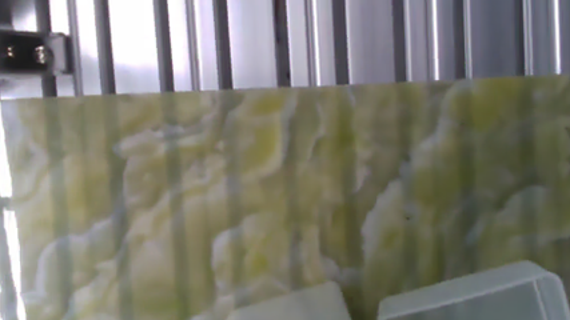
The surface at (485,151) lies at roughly 0.404 m from the camera.
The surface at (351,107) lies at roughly 0.407 m from the camera.
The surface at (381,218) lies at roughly 0.408 m from the camera.
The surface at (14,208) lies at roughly 0.419 m from the camera.
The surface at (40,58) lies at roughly 0.405 m from the camera.
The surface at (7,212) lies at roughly 0.419 m from the camera.
